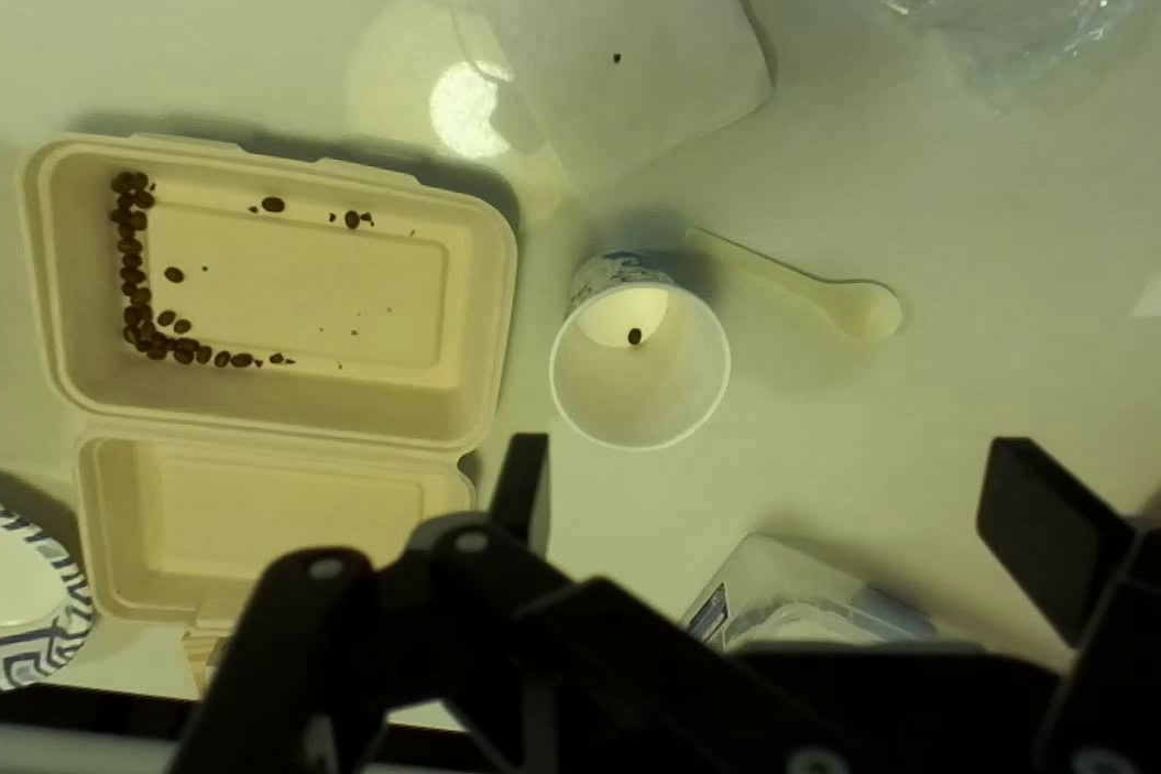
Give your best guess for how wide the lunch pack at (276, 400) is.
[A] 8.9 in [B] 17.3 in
A

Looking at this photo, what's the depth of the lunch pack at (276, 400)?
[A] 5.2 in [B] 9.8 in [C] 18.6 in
C

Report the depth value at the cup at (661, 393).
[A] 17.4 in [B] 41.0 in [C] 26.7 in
A

